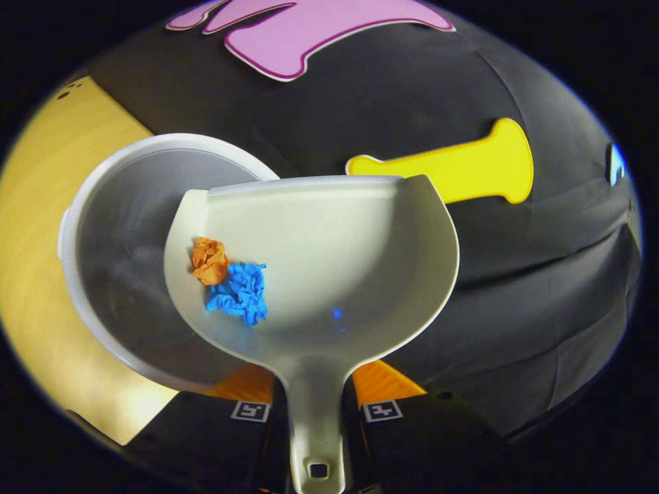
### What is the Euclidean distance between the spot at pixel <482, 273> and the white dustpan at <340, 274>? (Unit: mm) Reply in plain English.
Going straight from the spot at pixel <482, 273> to the white dustpan at <340, 274> covers 451 mm.

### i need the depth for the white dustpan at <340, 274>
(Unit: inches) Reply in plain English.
Seen from the camera, the white dustpan at <340, 274> lies at a depth of 6.1 in.

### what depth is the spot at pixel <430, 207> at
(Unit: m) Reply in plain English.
The distance from the camera to the spot at pixel <430, 207> is 0.160 m.

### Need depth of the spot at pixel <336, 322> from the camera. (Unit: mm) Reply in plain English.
From where the picture was taken, the spot at pixel <336, 322> is about 142 mm away.

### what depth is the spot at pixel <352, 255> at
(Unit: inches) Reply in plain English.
The spot at pixel <352, 255> sits 6.3 in from the camera.

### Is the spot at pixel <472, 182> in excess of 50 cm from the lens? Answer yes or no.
no

